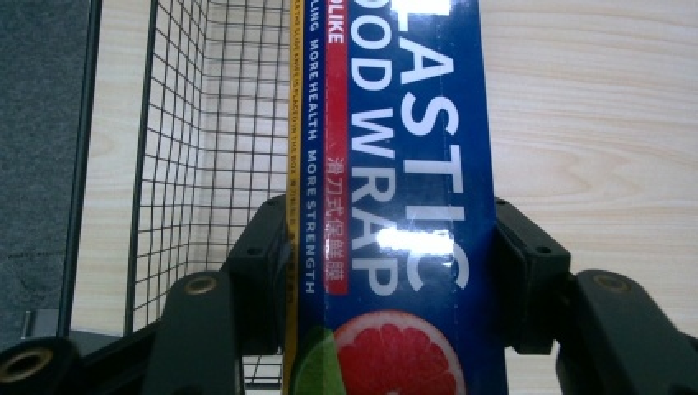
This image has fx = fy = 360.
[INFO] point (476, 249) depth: 79 millimetres
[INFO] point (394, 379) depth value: 71 millimetres
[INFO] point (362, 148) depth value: 79 millimetres
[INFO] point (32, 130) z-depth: 838 millimetres
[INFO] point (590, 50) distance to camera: 270 millimetres
